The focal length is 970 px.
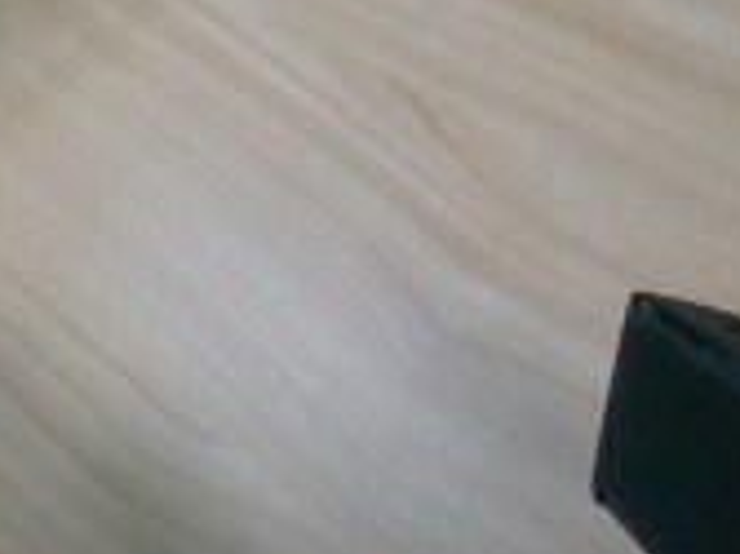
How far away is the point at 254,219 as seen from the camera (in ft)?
0.711

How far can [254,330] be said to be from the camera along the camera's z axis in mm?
202

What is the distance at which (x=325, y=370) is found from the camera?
0.649ft

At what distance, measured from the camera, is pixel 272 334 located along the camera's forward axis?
201mm

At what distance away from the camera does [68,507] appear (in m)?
0.178

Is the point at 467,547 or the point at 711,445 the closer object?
the point at 711,445

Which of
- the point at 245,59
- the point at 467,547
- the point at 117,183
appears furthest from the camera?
the point at 245,59

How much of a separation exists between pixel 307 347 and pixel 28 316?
6.1cm

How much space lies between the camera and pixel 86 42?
0.243m

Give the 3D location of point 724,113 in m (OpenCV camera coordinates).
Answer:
(0.076, -0.036, 0.239)

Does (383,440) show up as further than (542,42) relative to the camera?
No

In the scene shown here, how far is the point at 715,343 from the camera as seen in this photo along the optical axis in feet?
0.302

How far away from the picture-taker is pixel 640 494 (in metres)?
0.100

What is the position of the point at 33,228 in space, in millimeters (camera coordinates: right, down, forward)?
(-77, -11, 211)

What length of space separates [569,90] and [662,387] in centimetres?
15.5

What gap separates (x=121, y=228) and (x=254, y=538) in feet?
0.254

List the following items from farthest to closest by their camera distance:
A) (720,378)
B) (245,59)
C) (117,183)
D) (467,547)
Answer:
1. (245,59)
2. (117,183)
3. (467,547)
4. (720,378)

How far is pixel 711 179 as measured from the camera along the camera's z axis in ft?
0.751

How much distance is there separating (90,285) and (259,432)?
5.1 cm

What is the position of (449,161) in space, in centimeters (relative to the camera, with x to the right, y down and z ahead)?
(1.6, -2.6, 22.8)

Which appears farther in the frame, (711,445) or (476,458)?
(476,458)

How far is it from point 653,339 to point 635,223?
0.423ft

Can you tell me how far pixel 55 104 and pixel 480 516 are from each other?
13.9 centimetres
